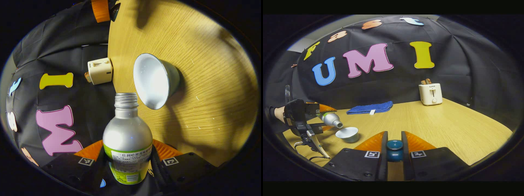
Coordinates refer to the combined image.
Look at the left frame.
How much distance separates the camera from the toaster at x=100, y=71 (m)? 0.525 m.
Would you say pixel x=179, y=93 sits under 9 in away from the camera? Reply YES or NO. YES.
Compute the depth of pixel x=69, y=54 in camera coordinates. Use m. 0.607 m.
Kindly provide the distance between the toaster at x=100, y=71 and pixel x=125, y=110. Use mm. 518 mm.
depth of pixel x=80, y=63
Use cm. 65.1 cm.
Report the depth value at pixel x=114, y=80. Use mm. 637 mm.
